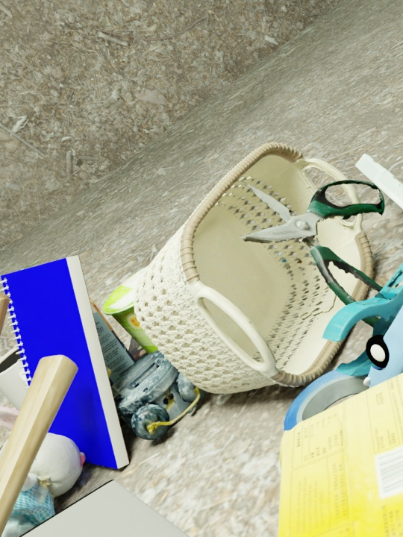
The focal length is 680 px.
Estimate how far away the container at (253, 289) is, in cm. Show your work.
Endpoints: (345, 176), (180, 372)
Actual size ≈ 24.6 cm
Size in the image = √((345 - 180)² + (372 - 176)²) = 256 px
Distance from the camera = focal length · actual size / size in the image = 680 · 24.6 / 256 = 65.3 cm
